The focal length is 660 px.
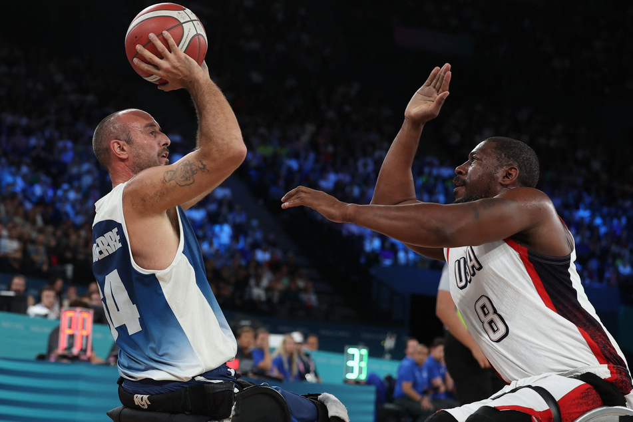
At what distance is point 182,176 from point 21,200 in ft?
41.4

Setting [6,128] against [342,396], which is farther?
[6,128]

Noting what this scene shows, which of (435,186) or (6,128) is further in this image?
(435,186)

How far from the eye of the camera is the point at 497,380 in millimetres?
5953

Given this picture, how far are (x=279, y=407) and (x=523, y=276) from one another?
1360 mm

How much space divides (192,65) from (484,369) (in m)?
3.89

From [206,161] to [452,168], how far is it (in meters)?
19.8

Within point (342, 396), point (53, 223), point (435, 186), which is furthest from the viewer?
point (435, 186)

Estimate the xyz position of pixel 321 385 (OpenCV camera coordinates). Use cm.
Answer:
(6, 207, 789)

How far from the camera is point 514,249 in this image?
3322 mm

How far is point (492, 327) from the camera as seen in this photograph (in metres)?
3.40

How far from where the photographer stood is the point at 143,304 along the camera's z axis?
10.3ft

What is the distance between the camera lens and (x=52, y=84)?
64.2ft

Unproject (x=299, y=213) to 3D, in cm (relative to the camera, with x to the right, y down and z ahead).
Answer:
(-48, 8, 1847)

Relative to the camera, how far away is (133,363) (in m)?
3.26

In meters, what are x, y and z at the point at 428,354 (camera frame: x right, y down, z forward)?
(1.93, 2.46, 11.41)

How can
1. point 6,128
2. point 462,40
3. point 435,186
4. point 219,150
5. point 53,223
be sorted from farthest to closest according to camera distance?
point 462,40 → point 435,186 → point 6,128 → point 53,223 → point 219,150

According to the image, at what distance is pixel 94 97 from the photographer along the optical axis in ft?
64.6

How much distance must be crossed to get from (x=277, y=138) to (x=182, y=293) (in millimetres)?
18060

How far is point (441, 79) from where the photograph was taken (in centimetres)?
415

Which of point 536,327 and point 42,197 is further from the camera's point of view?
point 42,197

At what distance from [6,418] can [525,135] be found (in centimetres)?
2146

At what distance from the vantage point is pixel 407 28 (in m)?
26.4
